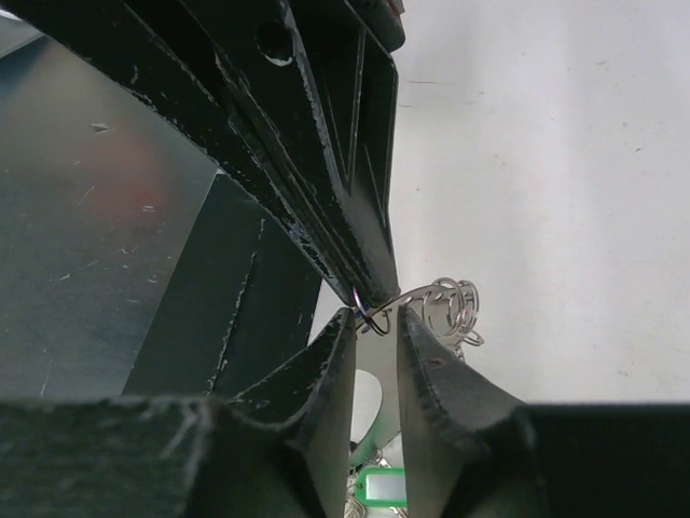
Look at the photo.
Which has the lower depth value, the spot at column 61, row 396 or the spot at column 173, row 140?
The spot at column 61, row 396
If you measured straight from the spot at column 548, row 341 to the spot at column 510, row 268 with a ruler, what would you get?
About 66 mm
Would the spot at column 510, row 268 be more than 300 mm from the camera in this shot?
Yes
